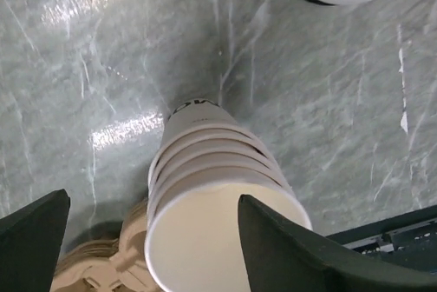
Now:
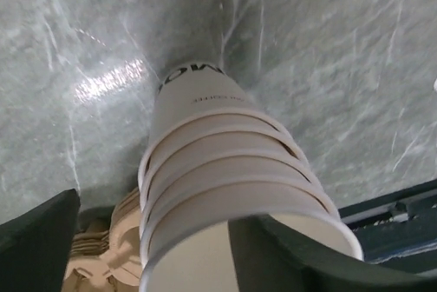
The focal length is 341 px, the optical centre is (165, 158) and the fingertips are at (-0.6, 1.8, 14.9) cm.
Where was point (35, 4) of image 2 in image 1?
[76, 46]
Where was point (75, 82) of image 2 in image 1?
[100, 108]
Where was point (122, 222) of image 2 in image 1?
[132, 225]
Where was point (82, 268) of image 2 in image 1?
[91, 278]
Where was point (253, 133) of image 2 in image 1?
[235, 140]
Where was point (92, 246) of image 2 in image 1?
[103, 250]
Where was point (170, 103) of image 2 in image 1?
[175, 124]
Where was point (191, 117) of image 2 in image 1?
[190, 130]
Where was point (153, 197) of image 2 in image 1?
[158, 185]
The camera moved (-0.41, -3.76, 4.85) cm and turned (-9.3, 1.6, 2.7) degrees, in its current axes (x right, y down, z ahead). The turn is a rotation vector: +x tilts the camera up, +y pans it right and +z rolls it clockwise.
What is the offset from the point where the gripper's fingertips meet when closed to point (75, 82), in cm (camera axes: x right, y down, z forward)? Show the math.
Same point in image 1: (100, 108)
Lens distortion: small
Corrected for the turn = (100, 108) rotated by (9.3, -1.6, -2.7) degrees = (84, 53)
Shift in y = 53 - 82 = -29 px
Pixels from centre = 53 - 158 = -105 px
Depth = (focal length × move down - pixels from centre × move ahead) / shift = (341 × (-3.76) - (-105) × 4.85) / (-29) = (-1282.16 - (-509.25)) / (-29) = -772.91 / (-29) = 26.7 cm
Right of the camera = (x - centre x) × depth / focal length = (75 - 165) × 26.7 / 341 = -7.0 cm
Down from the camera = (y - centre y) × depth / focal length = (82 - 158) × 26.7 / 341 = -6.0 cm
From the fingertips = (right, down, depth) - fingertips = (-7.0, -6.0, 26.7) - (-0.6, 1.8, 14.9) = (-6.4, -7.8, 11.8) cm
Between the fingers? no
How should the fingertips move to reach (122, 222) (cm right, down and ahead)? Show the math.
Same point in image 1: (132, 225)
Lens distortion: small
Corrected for the turn = (132, 225) rotated by (9.3, -1.6, -2.7) degrees = (125, 171)
Shift in y = 171 - 222 = -51 px
Pixels from centre = 171 - 158 = 13 px
Depth = (focal length × move down - pixels from centre × move ahead) / shift = (341 × (-3.76) - 13 × 4.85) / (-51) = (-1282.16 - 63.05) / (-51) = -1345.21 / (-51) = 26.4 cm
Right of the camera = (x - centre x) × depth / focal length = (122 - 165) × 26.4 / 341 = -3.3 cm
Down from the camera = (y - centre y) × depth / focal length = (222 - 158) × 26.4 / 341 = 5.0 cm
From the fingertips = (right, down, depth) - fingertips = (-3.3, 5.0, 26.4) - (-0.6, 1.8, 14.9) = (-2.7, 3.2, 11.5) cm
Between the fingers? no
